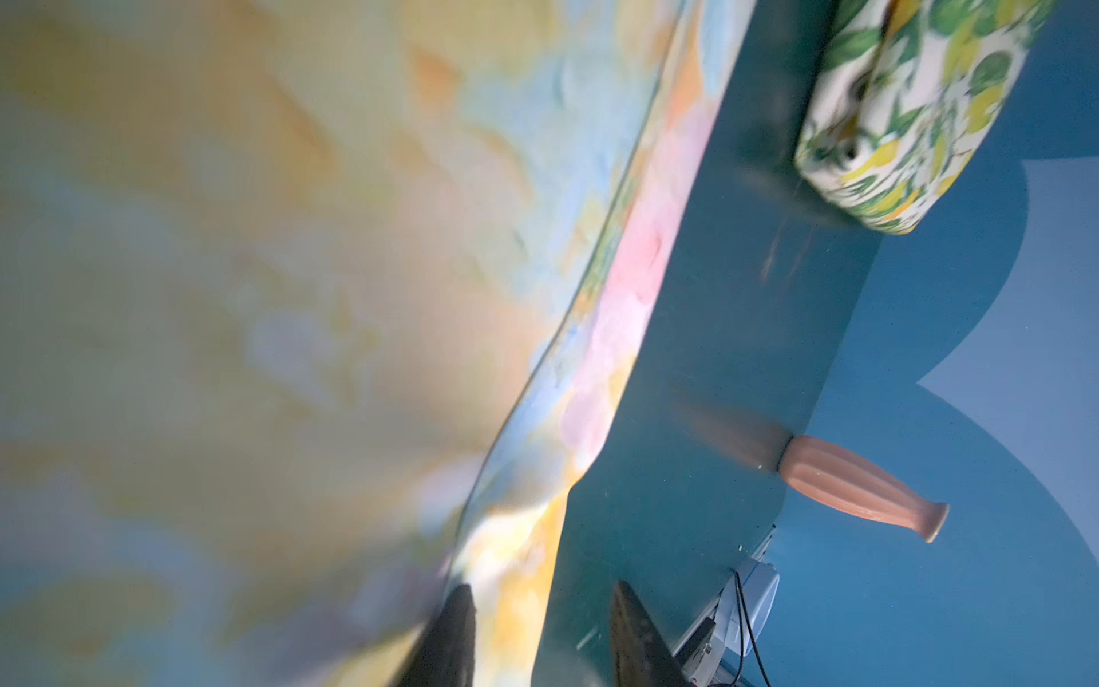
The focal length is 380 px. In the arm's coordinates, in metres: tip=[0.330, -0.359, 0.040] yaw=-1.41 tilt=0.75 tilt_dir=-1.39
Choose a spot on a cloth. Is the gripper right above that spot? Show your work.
Cloth: pixel (921, 63)
Spot straight below the gripper: (492, 546)
Offset right in the image ≈ 0.182 m
Offset up in the image ≈ 0.121 m
Image right, in the arm's axes = (cos(yaw), sin(yaw)) = (cos(-1.41), sin(-1.41)) = (0.160, -0.987)
Image up, in the arm's axes = (-sin(yaw), cos(yaw)) = (0.987, 0.160)
Move = offset right × image right + offset up × image up = 0.182 × (0.160, -0.987) + 0.121 × (0.987, 0.160) = (0.149, -0.160) m
New position = tip + move = (0.330, -0.359) + (0.149, -0.160) = (0.479, -0.519) m
Distance to move = √(0.149² + (-0.160)²) = 0.219 m
Lined up (within 0.02 m)? 0.219 ≥ 0.02, so no
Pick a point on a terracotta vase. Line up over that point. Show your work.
Terracotta vase: pixel (830, 473)
Spot straight below the gripper: (492, 546)
Offset right in the image ≈ 0.378 m
Offset up in the image ≈ -0.166 m (measured parallel to the ground, though from here the point appears above the landing spot)
Image right, in the arm's axes = (cos(yaw), sin(yaw)) = (cos(-1.41), sin(-1.41)) = (0.160, -0.987)
Image up, in the arm's axes = (-sin(yaw), cos(yaw)) = (0.987, 0.160)
Move = offset right × image right + offset up × image up = 0.378 × (0.160, -0.987) + (-0.166) × (0.987, 0.160) = (-0.103, -0.400) m
New position = tip + move = (0.330, -0.359) + (-0.103, -0.400) = (0.227, -0.759) m
Distance to move = √((-0.103)² + (-0.400)²) = 0.413 m
Lined up already (within 0.02 m)? 0.413 ≥ 0.02, so no
